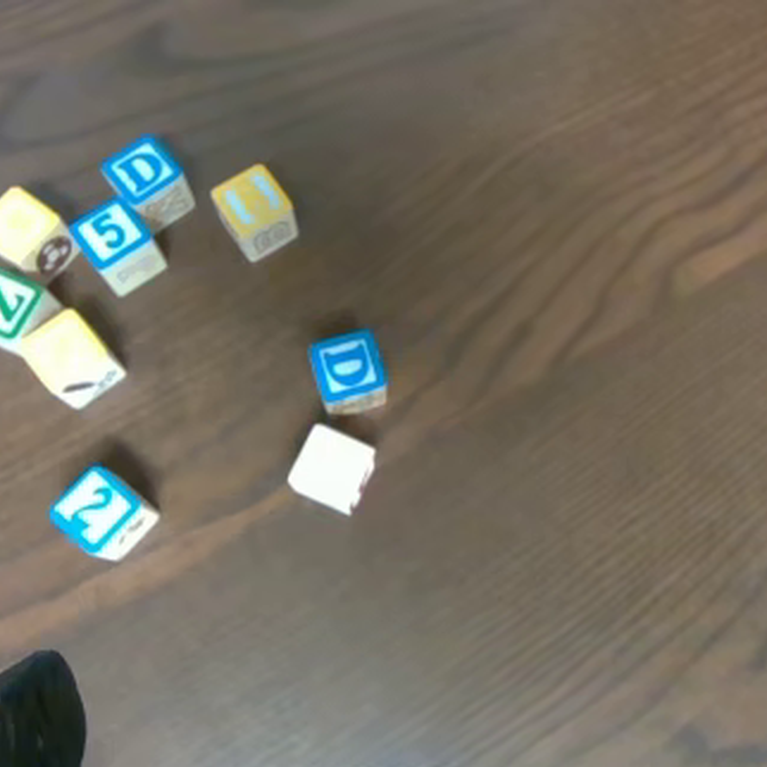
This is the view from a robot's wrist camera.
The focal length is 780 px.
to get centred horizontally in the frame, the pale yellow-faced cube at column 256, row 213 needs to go right.
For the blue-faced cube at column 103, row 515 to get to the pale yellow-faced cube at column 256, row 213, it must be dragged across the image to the right.
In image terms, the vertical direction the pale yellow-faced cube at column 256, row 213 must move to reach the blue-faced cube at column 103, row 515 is down.
